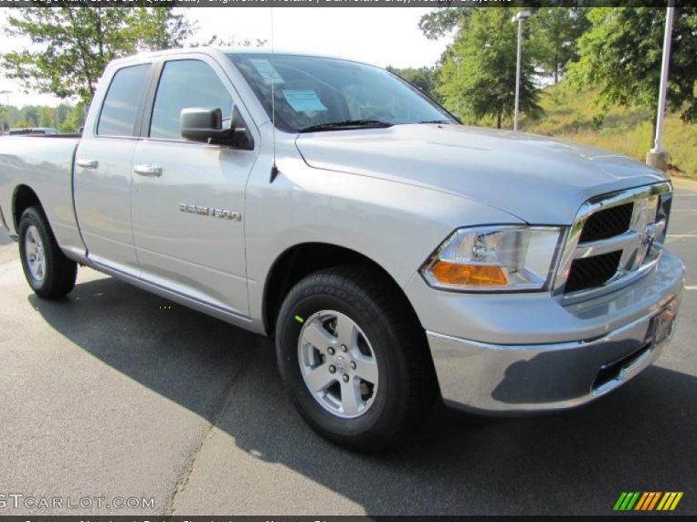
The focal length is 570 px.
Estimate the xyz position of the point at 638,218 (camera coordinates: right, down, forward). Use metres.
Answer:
(1.28, -0.19, 2.56)

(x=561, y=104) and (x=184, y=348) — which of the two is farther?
(x=561, y=104)

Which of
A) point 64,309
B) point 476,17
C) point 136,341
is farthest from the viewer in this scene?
point 476,17

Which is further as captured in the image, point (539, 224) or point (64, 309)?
point (64, 309)

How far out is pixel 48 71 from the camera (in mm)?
19754

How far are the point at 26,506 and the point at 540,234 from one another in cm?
233

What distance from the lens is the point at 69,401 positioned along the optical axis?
326 cm

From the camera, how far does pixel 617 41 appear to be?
55.5ft

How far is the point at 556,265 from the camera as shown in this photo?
214 cm

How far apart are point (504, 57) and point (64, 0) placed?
21041 millimetres

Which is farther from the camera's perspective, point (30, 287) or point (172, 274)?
point (30, 287)

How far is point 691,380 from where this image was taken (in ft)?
11.3

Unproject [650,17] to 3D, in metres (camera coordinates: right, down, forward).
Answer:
(8.58, -6.91, 16.40)

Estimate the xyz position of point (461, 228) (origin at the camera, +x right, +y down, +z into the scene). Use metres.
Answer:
(0.42, -0.12, 2.13)

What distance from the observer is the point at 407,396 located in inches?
93.5

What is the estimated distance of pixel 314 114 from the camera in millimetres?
3151

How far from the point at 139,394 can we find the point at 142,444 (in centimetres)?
58

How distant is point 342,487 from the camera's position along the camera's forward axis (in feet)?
8.14

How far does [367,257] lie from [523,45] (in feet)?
102

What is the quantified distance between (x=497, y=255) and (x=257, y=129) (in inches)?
57.6

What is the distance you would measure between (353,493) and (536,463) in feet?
2.82

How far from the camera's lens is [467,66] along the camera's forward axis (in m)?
32.1

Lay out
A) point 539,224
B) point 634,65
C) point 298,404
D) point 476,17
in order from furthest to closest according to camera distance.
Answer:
1. point 476,17
2. point 634,65
3. point 298,404
4. point 539,224
